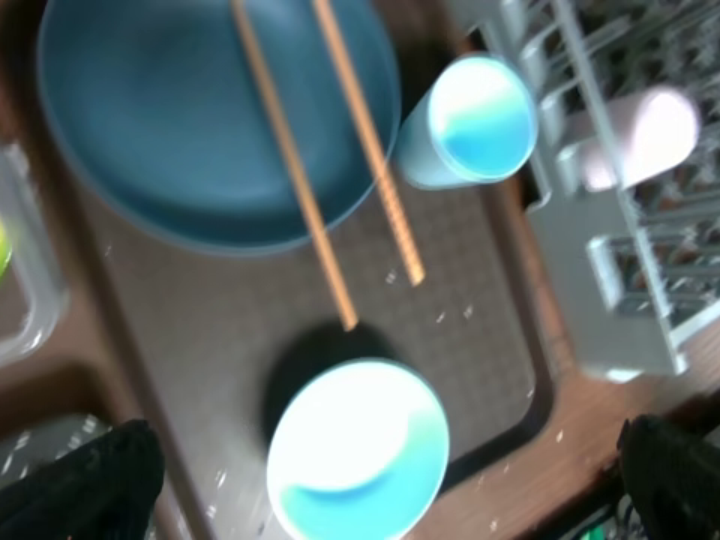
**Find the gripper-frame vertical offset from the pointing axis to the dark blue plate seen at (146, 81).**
Up: 4cm.

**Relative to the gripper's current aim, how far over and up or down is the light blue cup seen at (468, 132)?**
Right: 6cm; up: 1cm.

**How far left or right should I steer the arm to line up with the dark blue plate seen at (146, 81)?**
Left: 15cm.

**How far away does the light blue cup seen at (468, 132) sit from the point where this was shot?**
35cm.

